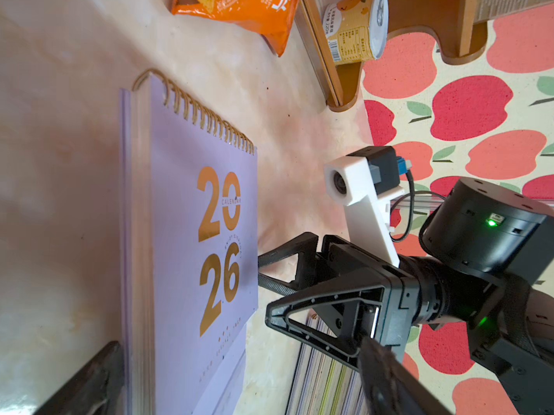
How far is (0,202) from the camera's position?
8.6 cm

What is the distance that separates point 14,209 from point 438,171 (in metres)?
0.941

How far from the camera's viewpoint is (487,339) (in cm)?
20.6

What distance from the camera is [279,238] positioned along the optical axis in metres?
0.296

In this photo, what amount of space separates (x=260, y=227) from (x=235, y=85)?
0.406 ft

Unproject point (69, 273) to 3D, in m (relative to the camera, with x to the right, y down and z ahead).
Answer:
(-0.097, 0.029, 0.108)

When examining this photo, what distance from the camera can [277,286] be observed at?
0.238 meters

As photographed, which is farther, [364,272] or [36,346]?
[364,272]

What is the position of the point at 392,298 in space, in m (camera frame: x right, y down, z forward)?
(0.066, 0.050, 0.167)

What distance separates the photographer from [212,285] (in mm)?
136

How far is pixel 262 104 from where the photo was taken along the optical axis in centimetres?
24.8

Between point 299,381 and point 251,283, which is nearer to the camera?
point 251,283

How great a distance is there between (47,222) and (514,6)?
0.447 m

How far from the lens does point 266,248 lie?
0.895 ft

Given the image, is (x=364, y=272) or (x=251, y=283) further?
(x=251, y=283)

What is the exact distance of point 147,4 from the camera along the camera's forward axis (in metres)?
0.139

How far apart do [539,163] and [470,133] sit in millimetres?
191
